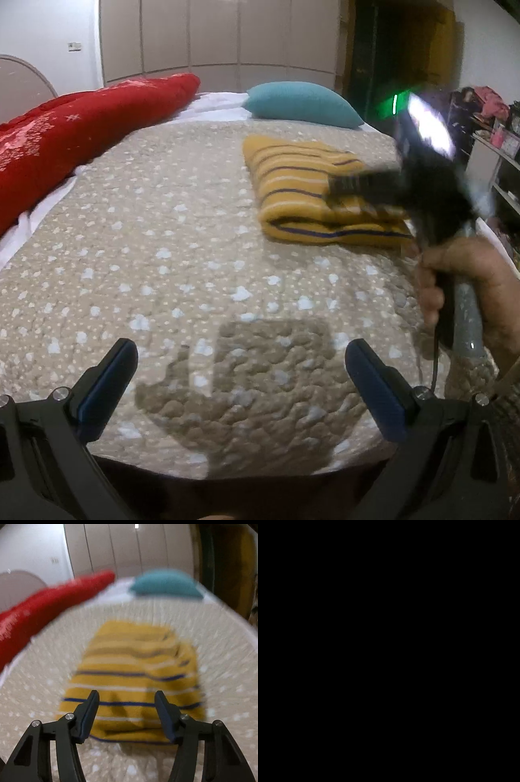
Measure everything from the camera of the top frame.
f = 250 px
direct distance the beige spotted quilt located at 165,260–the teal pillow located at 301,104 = 29 in.
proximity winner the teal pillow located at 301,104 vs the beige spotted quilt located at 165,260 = The beige spotted quilt.
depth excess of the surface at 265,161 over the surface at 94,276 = 4 in.
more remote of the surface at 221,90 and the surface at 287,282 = The surface at 221,90.
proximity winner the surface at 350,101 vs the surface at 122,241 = The surface at 122,241.
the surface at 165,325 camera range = 8 in.
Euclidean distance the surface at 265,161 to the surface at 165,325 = 10 in.
